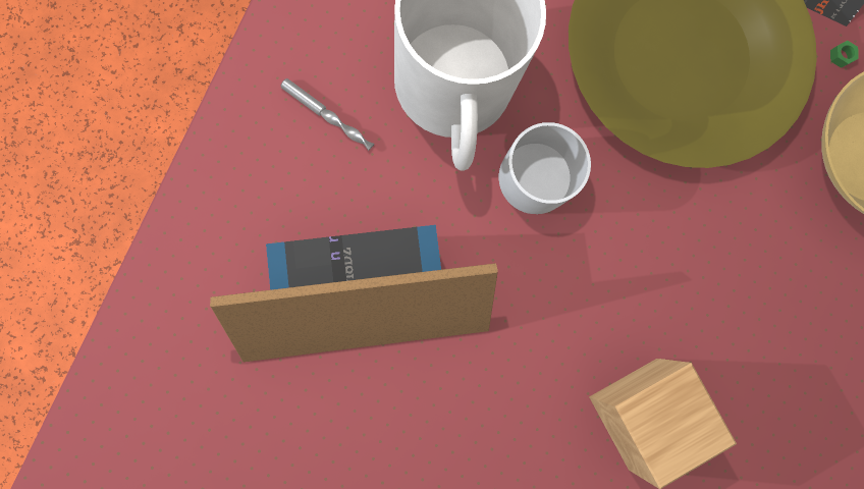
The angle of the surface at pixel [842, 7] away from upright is 47°.
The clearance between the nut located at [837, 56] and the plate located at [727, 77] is 3.0cm.
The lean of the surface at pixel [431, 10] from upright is 0°.
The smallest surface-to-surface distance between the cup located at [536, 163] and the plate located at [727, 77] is 2.9cm.
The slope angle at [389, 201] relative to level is 0°.
